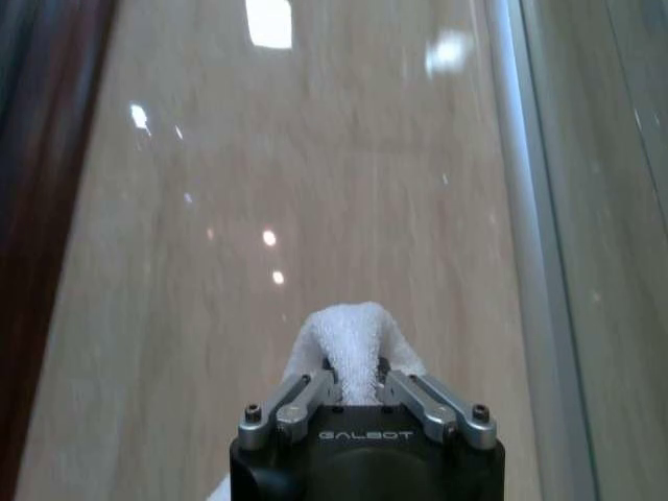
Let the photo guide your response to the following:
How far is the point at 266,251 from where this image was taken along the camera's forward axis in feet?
1.262

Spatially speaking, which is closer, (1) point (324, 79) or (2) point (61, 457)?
(2) point (61, 457)

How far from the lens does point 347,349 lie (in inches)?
7.34

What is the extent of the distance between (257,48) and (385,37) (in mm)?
179

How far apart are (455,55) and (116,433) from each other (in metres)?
0.540

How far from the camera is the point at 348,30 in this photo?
470 mm

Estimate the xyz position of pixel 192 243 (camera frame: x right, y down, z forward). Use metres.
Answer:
(-0.161, -0.009, 0.377)

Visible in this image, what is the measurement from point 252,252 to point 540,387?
341 mm

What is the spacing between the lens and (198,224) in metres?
0.383

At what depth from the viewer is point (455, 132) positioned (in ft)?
1.475

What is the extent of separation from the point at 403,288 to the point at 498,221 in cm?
14.5

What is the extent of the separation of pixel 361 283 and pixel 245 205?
0.498 feet

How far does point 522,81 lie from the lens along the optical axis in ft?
1.458

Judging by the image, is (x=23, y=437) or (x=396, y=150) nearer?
(x=23, y=437)

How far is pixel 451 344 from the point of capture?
1.244ft

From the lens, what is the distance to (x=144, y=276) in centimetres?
36.3

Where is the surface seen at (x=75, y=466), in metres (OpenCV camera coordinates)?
(-0.244, 0.150, 0.313)

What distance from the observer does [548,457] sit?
13.83 inches

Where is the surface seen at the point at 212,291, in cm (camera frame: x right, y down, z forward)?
(-13.4, 3.0, 36.6)

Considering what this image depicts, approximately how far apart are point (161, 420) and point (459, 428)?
1.009ft
